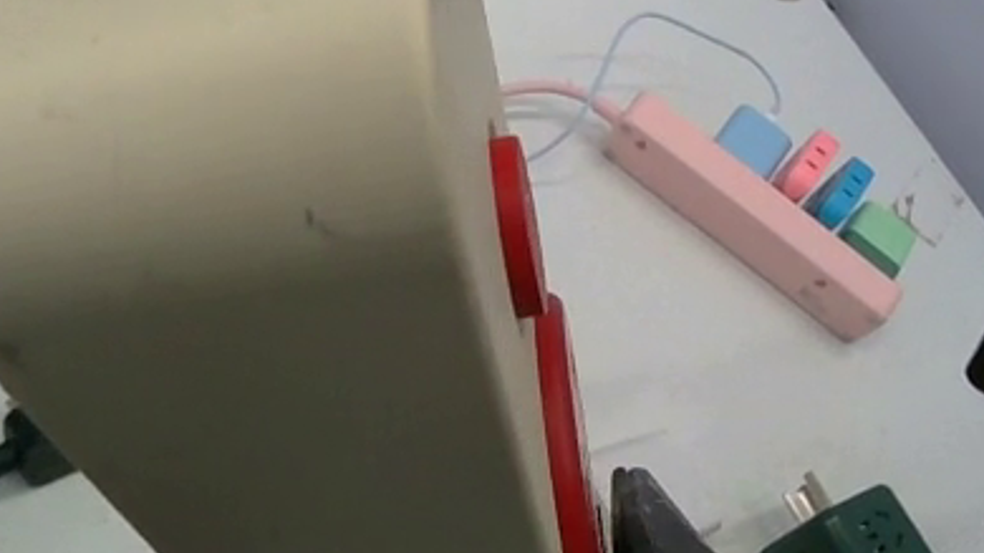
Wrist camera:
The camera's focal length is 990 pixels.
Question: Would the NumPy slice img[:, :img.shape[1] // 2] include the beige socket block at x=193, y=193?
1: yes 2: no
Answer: 1

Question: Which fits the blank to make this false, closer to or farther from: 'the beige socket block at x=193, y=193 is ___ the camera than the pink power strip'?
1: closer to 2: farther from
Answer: 2

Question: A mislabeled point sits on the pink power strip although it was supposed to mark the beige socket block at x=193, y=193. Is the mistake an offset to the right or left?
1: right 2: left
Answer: 1

